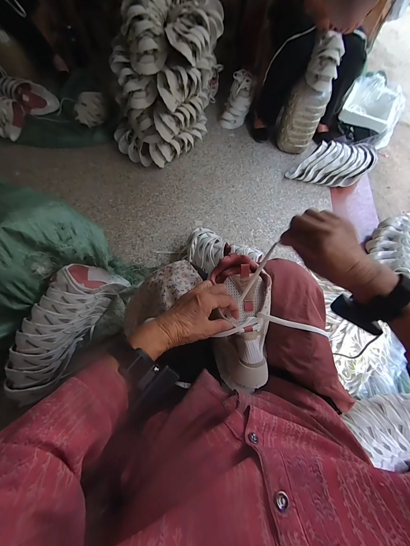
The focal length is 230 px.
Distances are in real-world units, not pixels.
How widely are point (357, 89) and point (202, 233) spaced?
1426 millimetres

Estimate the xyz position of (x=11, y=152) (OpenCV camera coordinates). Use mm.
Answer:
(-1062, -663, 1266)

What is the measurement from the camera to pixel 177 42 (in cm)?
87.4

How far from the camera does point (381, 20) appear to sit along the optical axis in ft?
5.14

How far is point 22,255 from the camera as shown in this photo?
26.60 inches

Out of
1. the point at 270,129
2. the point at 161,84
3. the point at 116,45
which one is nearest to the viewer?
the point at 161,84

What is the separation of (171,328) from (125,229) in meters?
0.83

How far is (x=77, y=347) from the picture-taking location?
764 mm

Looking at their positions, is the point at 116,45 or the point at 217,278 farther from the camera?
the point at 116,45

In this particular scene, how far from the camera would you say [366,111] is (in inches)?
54.69

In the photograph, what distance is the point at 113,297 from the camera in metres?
0.82

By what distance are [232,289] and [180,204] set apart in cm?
81.3

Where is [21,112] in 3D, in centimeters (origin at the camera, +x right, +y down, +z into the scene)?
(-108.4, -94.8, 136.2)

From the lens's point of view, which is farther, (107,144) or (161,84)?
(107,144)

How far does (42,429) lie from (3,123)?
65.08 inches

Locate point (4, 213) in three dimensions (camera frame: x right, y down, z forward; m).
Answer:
(-0.583, -0.174, 0.671)

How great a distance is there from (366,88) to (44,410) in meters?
2.08

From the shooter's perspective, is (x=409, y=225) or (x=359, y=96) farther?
(x=359, y=96)

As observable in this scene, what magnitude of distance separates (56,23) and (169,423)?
240.6 cm

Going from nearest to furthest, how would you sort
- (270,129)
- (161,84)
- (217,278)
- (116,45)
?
(217,278)
(161,84)
(116,45)
(270,129)

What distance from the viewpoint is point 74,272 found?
0.82 meters

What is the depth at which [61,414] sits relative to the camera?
23.6cm

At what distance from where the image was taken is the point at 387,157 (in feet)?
4.63
